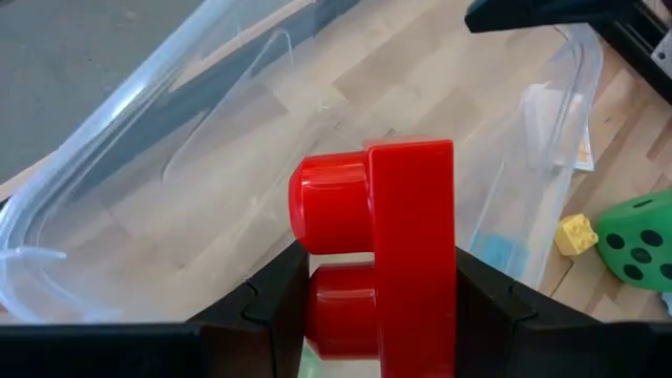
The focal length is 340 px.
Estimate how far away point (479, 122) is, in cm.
36.8
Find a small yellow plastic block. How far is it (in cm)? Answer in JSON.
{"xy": [574, 237], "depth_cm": 33.6}
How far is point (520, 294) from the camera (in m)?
0.068
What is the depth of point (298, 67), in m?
0.337
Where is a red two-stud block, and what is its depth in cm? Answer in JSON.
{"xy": [372, 195], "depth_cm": 7.7}
